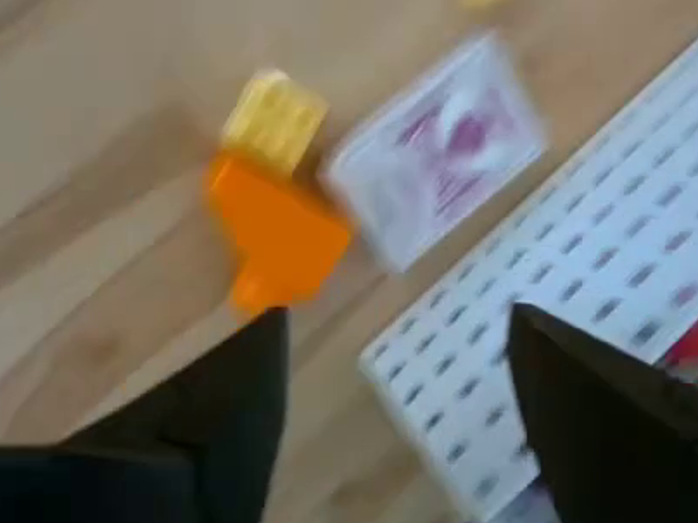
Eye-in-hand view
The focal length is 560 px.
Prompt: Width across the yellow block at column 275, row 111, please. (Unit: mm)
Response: ~35 mm.

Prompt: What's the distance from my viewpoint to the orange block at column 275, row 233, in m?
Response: ~0.230 m.

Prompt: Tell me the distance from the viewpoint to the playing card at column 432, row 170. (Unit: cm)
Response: ~25.9 cm.

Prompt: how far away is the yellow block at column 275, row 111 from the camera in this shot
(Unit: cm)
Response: ~22.6 cm.

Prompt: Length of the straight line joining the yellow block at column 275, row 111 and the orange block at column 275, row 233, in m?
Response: ~0.050 m.

